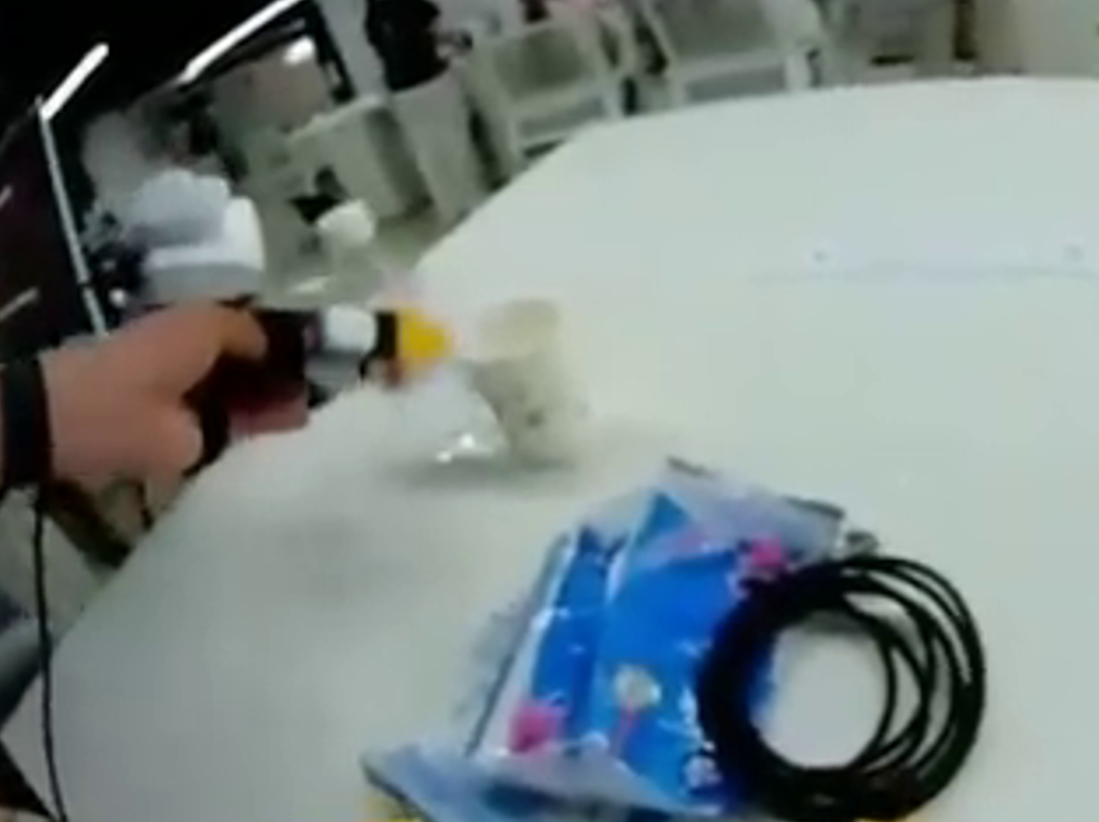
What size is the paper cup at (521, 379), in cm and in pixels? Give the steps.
Actual size ~ 9.9 cm
Edges: (502, 304), (543, 459)
Apparent size = sqrt((543 - 502)**2 + (459 - 304)**2) = 160 px
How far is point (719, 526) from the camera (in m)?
0.325
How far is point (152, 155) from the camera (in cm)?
401.6
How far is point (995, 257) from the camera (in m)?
0.477
